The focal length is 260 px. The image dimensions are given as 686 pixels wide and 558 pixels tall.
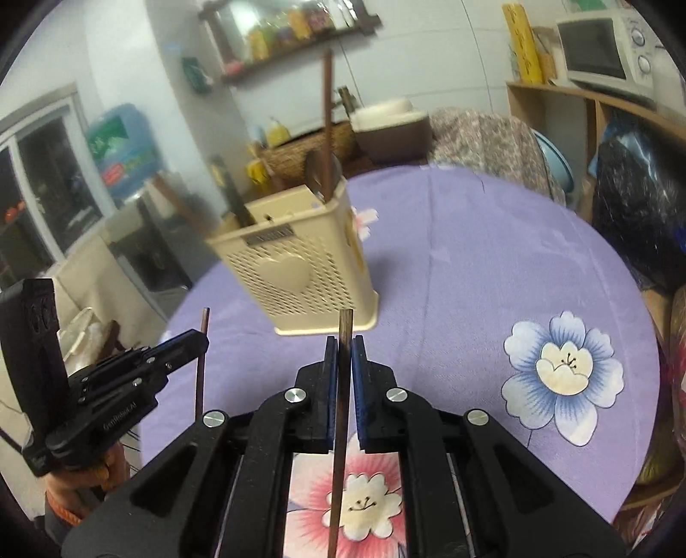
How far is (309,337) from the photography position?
1.020ft

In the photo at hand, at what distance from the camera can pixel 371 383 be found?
0.089m

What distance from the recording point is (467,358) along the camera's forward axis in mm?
224

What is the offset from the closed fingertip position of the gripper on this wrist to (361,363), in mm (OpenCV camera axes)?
(6, -2, -29)

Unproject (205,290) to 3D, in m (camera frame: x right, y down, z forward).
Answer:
(-0.283, 0.028, 0.486)

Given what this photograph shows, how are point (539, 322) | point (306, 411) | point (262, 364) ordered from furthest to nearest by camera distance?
point (262, 364)
point (539, 322)
point (306, 411)

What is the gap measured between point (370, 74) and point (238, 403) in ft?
4.039

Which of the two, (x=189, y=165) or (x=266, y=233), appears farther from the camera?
(x=189, y=165)

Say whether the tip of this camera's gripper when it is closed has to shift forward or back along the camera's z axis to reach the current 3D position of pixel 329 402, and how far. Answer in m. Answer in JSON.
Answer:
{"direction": "back", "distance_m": 0.050}

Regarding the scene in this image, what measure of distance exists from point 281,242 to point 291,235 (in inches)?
0.51

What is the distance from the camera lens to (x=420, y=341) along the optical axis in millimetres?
258

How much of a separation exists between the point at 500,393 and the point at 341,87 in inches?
48.44

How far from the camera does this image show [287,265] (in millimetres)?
244

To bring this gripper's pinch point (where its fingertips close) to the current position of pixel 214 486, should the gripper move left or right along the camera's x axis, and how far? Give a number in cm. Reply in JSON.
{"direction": "left", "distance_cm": 3.6}

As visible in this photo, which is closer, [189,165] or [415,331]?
[415,331]

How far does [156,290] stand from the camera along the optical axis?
1003mm

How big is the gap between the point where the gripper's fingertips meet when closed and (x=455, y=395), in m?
0.140

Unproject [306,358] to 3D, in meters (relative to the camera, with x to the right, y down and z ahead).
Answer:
(-0.042, 0.093, 0.288)

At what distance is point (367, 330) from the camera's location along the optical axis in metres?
0.292

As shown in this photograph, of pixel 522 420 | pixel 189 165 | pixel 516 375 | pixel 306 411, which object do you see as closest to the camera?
pixel 306 411

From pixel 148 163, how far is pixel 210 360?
3.096 feet

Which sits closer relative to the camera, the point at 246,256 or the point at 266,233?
the point at 266,233

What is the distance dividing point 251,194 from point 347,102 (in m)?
0.562

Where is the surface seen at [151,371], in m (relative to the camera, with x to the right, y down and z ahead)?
(-0.119, 0.059, 0.123)

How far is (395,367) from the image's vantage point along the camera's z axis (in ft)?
0.805

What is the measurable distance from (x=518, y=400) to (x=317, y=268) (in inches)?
8.67

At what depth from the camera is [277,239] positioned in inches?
8.81
